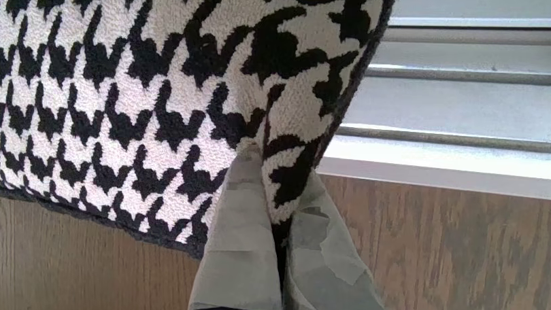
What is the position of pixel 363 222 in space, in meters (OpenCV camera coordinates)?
(0.073, 0.058, 0.378)

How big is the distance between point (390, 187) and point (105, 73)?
27.6 centimetres

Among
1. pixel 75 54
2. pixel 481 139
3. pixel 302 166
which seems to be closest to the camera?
pixel 302 166

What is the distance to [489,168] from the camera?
0.991 ft

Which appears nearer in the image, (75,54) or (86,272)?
(75,54)

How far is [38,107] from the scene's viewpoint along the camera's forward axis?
171 mm

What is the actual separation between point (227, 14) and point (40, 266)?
1.386 ft

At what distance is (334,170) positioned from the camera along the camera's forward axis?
13.43 inches

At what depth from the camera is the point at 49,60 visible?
164 mm

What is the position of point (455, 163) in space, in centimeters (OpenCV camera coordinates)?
(11.9, 0.6, 30.8)

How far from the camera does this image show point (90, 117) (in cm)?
15.8

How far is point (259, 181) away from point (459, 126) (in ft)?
0.77

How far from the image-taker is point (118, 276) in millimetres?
414

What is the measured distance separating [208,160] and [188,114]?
16 mm

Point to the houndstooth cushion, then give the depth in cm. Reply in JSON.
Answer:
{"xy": [98, 78], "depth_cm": 15.3}

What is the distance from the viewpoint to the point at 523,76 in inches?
11.99

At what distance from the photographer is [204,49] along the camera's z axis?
133mm

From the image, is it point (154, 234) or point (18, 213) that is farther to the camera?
point (18, 213)
